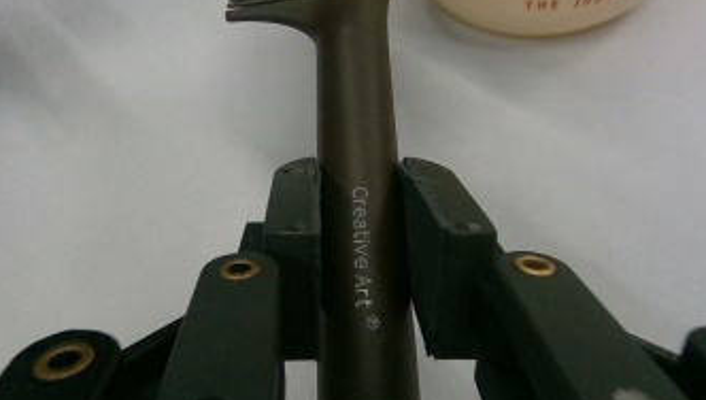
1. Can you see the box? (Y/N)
N
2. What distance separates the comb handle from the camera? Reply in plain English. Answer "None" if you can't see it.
Around 90mm.
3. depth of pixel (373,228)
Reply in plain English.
That's 85mm.
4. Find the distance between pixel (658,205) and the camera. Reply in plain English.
Roughly 152mm from the viewpoint.
